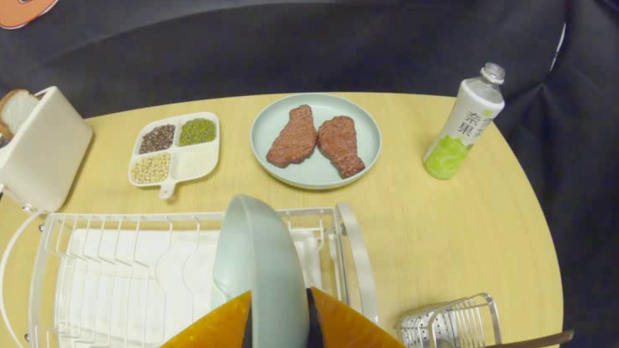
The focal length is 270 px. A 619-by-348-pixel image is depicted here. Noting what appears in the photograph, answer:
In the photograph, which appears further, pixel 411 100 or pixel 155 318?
pixel 411 100

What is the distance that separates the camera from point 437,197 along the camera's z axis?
385mm

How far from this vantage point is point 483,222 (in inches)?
14.16

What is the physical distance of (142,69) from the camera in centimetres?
51.0

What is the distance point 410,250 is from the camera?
328 millimetres

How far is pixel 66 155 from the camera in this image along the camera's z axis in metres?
0.345

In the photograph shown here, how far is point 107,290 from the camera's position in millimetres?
252

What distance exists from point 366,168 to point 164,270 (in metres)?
0.317

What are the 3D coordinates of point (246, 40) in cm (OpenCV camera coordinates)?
(-12.8, -33.5, 51.3)

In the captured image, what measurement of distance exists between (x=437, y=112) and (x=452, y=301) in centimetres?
43.4

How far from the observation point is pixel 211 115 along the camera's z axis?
475 mm

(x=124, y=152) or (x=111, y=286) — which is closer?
(x=111, y=286)

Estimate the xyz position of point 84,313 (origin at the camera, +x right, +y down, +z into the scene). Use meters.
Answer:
(-0.301, 0.218, 0.220)

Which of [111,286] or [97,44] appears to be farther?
[97,44]

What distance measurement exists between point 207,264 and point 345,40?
0.571 metres

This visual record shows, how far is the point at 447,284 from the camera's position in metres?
0.296

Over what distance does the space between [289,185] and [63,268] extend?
39.3cm
